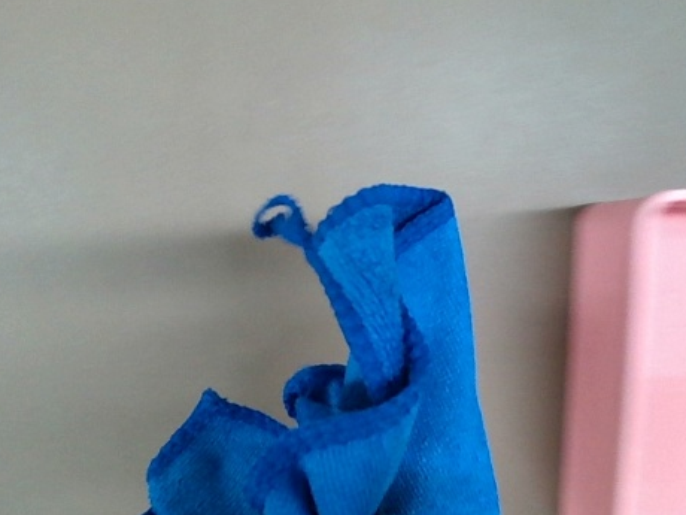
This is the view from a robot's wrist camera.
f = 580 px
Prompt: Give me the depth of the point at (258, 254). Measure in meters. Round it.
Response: About 0.34 meters.

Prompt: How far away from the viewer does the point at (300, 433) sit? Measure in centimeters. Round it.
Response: The camera is 11 centimeters from the point at (300, 433).

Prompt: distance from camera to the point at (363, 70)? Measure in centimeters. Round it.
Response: It's 32 centimeters away.

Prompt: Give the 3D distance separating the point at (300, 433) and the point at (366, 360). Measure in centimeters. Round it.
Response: 2 centimeters

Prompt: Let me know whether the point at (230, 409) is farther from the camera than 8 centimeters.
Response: yes

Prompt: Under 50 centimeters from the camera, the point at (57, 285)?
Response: yes

